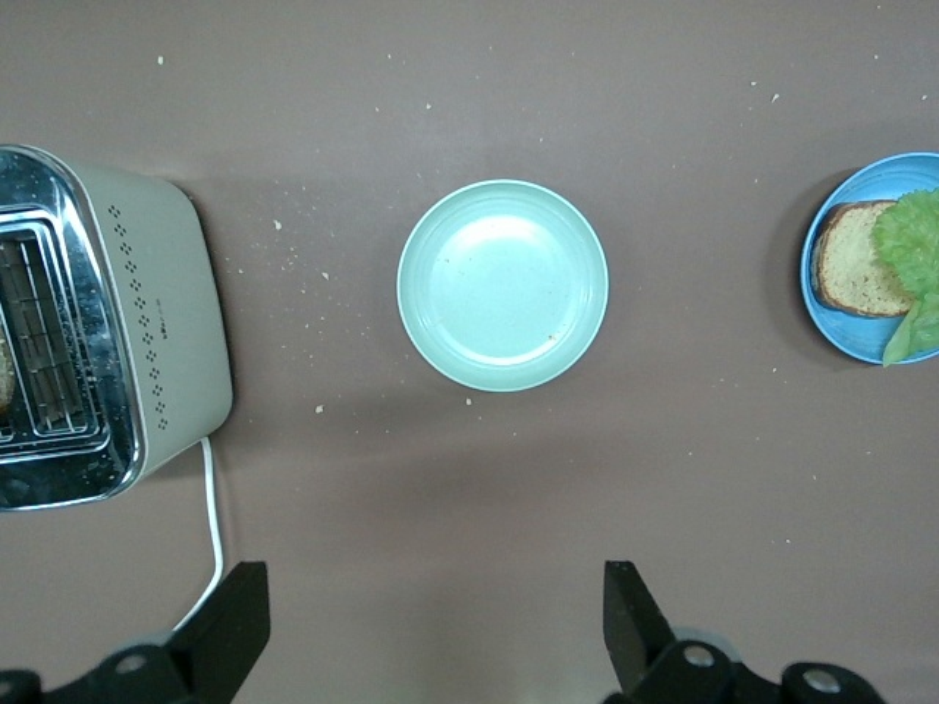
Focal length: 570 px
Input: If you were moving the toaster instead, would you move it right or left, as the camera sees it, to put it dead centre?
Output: right
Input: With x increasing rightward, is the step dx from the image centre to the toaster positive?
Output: no
